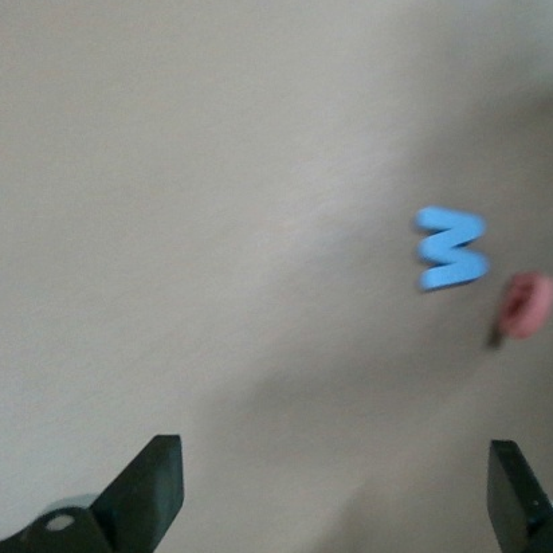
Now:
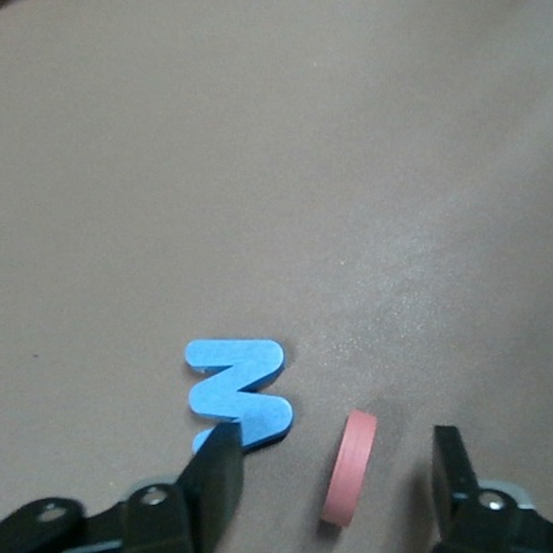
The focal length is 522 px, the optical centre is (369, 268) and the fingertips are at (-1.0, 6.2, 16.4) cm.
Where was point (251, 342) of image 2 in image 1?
[462, 215]
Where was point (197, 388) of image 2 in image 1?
[425, 241]
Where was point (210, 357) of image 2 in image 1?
[434, 222]
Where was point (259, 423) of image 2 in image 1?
[466, 269]
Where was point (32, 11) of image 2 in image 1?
out of view
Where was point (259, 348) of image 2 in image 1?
[468, 220]
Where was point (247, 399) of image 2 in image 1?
[458, 253]
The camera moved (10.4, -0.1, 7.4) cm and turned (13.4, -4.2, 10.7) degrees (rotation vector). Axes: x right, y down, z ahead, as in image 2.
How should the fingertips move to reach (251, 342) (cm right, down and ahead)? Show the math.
Same point in image 1: (462, 215)
Lens distortion: small
Without the rotation = (462, 215) rotated by (-13.4, 4.2, -10.7) degrees = (502, 317)
Parallax in x = 502 - 251 = 251 px
Pixels from centre = 502 - 369 = 133 px
Depth = (focal length × move right - pixels from centre × move ahead) / parallax = (522 × 10.4 - 133 × 7.4) / 251 = (5428.8 - 984.2) / 251 = 4444.6 / 251 = 17.7 cm
Right of the camera = (x - centre x) × depth / focal length = (251 - 369) × 17.7 / 522 = -4.0 cm
Down from the camera = (y - centre y) × depth / focal length = (342 - 268) × 17.7 / 522 = 2.5 cm
From the fingertips = (right, down, depth) - fingertips = (-4.0, 2.5, 17.7) - (-1.0, 6.2, 16.4) = (-3.0, -3.7, 1.3) cm
Would closing now pinch that exact spot? no
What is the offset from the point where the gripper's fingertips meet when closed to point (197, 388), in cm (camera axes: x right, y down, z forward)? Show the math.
Same point in image 1: (425, 241)
Lens distortion: small
Without the rotation = (425, 241) rotated by (-13.4, 4.2, -10.7) degrees = (470, 350)
Parallax in x = 470 - 197 = 273 px
Pixels from centre = 470 - 369 = 101 px
Depth = (focal length × move right - pixels from centre × move ahead) / parallax = (522 × 10.4 - 101 × 7.4) / 273 = (5428.8 - 747.4) / 273 = 4681.4 / 273 = 17.1 cm
Right of the camera = (x - centre x) × depth / focal length = (197 - 369) × 17.1 / 522 = -5.6 cm
Down from the camera = (y - centre y) × depth / focal length = (388 - 268) × 17.1 / 522 = 3.9 cm
From the fingertips = (right, down, depth) - fingertips = (-5.6, 3.9, 17.1) - (-1.0, 6.2, 16.4) = (-4.6, -2.3, 0.7) cm
Would closing now pinch that exact spot? no
